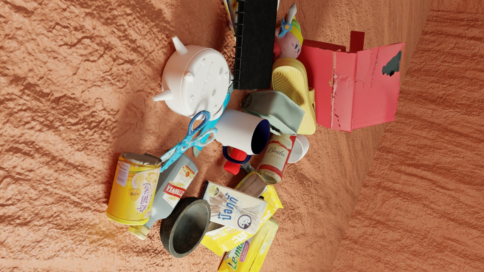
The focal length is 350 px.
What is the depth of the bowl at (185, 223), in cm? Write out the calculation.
Edge pixels: (207, 202), (165, 249)
True span ~ 12.6 cm
Span in the image = sqrt((207 - 165)**2 + (249 - 202)**2) = 63 px
Distance = focal length * true span / span in the image = 350 * 12.6 / 63 = 70.0 cm
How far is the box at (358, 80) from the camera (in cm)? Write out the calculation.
Edge pixels: (298, 59), (403, 59)
True span ~ 26.3 cm
Span in the image = 403 - 298 = 105 px
Distance = focal length * true span / span in the image = 350 * 26.3 / 105 = 87.7 cm
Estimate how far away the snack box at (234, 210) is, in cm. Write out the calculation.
Edge pixels: (201, 197), (261, 217)
True span ~ 14.5 cm
Span in the image = sqrt((261 - 201)**2 + (217 - 197)**2) = 63 px
Distance = focal length * true span / span in the image = 350 * 14.5 / 63 = 80.6 cm
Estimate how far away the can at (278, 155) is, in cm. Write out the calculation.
Edge pixels: (284, 134), (266, 182)
True span ~ 14.4 cm
Span in the image = sqrt((284 - 266)**2 + (182 - 134)**2) = 51 px
Distance = focal length * true span / span in the image = 350 * 14.4 / 51 = 98.8 cm
